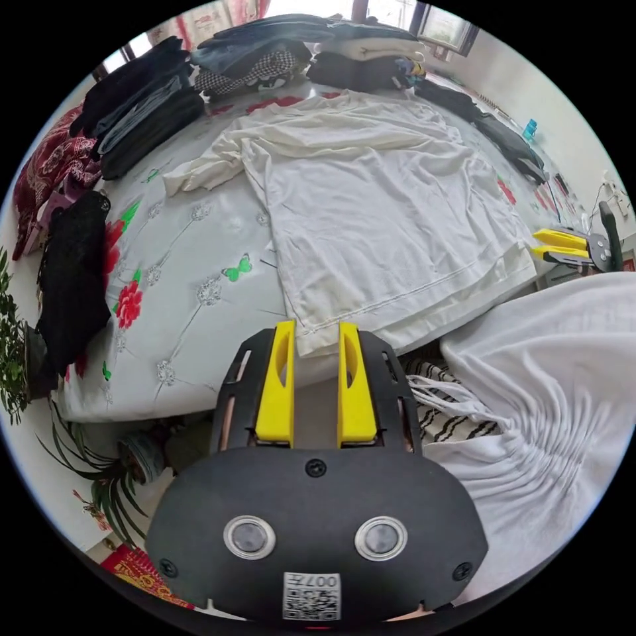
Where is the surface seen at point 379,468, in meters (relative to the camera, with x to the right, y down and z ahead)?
(0.018, 0.045, 0.045)

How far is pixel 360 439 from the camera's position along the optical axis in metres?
0.061

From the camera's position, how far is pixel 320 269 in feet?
0.611

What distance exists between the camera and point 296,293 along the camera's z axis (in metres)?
0.184

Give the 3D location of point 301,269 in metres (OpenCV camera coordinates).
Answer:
(-0.019, -0.055, 0.187)

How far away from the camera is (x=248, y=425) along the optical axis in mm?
61

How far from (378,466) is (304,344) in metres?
0.137

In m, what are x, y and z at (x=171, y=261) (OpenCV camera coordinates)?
(-0.197, -0.083, 0.194)

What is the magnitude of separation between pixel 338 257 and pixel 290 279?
0.055m

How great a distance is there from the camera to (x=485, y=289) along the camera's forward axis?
7.32 inches

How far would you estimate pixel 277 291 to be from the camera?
188 millimetres

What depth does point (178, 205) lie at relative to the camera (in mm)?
204

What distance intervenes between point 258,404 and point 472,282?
256 mm

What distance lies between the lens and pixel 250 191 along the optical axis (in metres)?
0.205

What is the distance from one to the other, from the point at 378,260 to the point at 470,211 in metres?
0.197

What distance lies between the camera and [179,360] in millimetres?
177

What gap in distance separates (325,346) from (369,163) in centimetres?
26.0

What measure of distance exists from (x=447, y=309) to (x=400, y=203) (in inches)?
5.71
